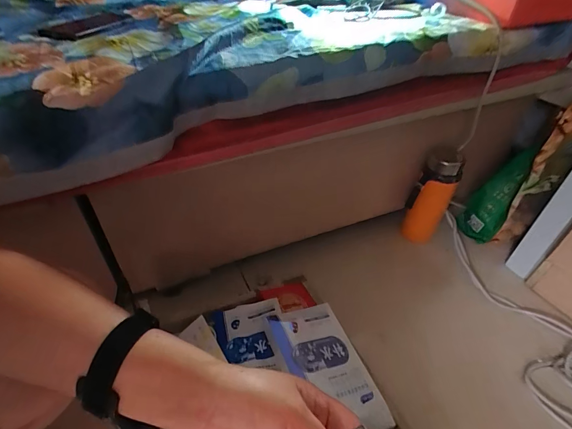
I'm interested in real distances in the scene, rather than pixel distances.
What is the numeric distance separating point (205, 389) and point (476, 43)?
646 millimetres

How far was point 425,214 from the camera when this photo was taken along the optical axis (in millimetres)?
790

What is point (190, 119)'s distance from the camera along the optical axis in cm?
40.7

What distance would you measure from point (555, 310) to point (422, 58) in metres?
0.592

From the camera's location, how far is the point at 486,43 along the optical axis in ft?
1.878

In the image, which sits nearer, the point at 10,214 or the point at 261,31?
the point at 10,214

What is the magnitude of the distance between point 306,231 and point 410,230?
10.88 inches

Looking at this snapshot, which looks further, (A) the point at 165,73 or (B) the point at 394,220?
(B) the point at 394,220

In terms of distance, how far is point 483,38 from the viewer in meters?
0.573

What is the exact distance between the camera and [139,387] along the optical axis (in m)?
0.225

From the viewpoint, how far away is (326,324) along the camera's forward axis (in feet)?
1.801

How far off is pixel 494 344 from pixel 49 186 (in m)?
0.887

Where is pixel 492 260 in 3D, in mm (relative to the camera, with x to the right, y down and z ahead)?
(494, 112, 842)

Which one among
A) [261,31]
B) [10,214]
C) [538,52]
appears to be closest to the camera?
[10,214]

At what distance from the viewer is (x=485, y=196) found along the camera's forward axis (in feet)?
2.703

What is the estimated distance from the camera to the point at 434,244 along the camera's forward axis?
2.713 feet

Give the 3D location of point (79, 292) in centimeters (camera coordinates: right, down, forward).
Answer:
(-17.2, 6.5, 25.8)

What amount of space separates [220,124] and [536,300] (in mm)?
770

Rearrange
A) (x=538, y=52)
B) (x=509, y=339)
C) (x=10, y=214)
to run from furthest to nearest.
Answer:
(x=509, y=339)
(x=538, y=52)
(x=10, y=214)

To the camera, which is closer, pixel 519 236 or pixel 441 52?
pixel 441 52

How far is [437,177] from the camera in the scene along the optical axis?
72.7cm

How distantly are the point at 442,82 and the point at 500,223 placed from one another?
40.9 centimetres

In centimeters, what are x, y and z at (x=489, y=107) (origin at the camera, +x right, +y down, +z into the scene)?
(46.3, -24.6, 79.9)
